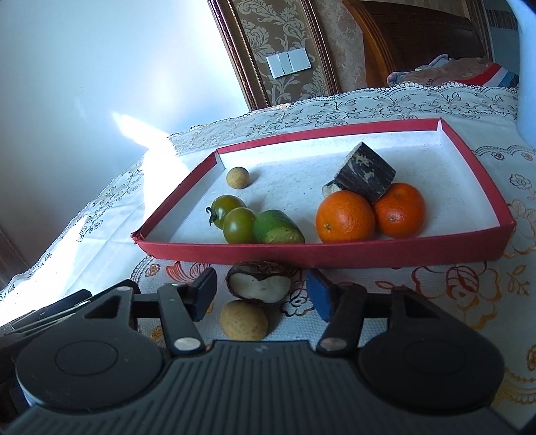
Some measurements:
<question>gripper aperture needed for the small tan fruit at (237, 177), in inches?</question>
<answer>1.1 inches.</answer>
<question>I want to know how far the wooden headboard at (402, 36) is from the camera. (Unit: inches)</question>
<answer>34.7 inches.</answer>
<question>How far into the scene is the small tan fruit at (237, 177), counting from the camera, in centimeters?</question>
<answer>29.3 centimeters.</answer>
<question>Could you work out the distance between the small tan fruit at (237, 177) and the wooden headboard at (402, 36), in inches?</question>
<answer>50.5 inches.</answer>
